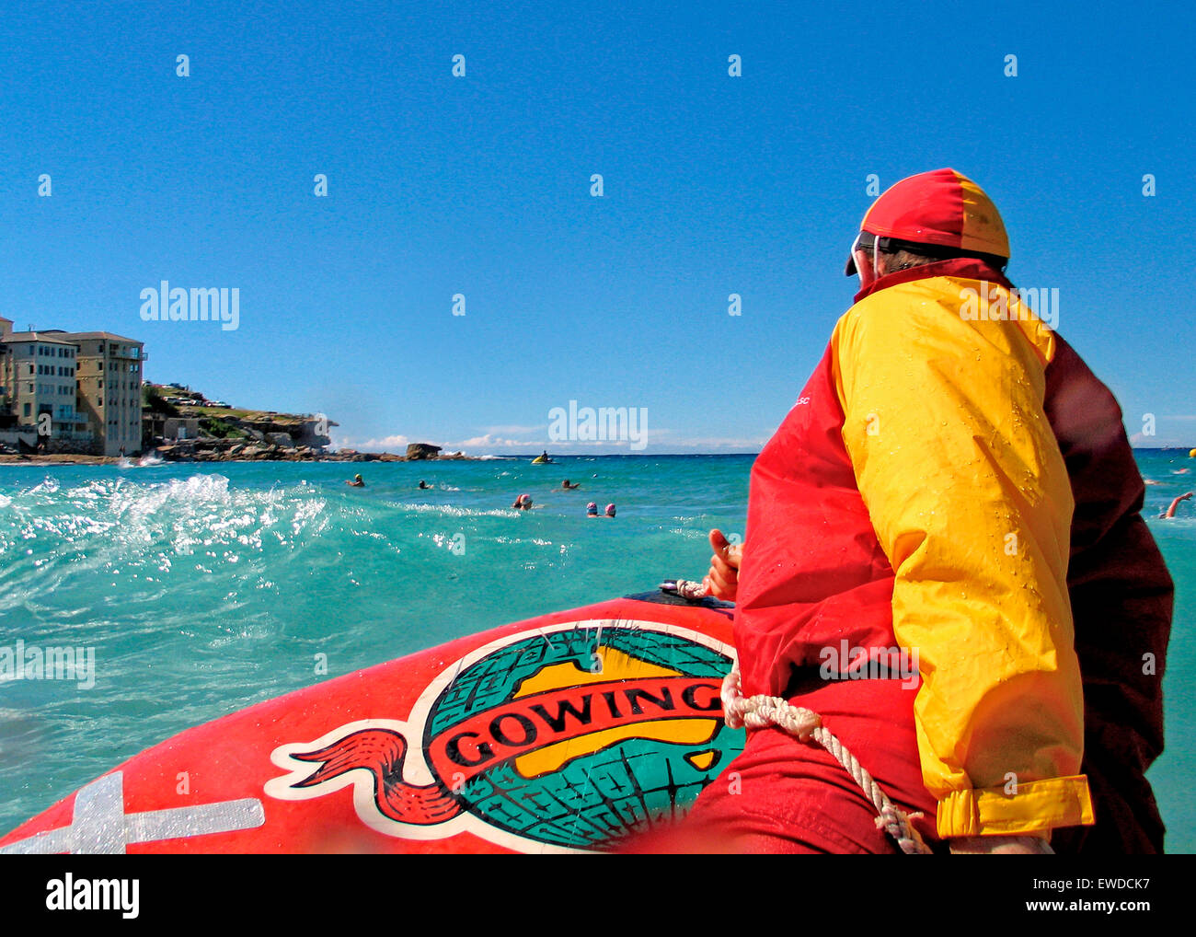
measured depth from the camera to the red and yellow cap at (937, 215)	1.046 m
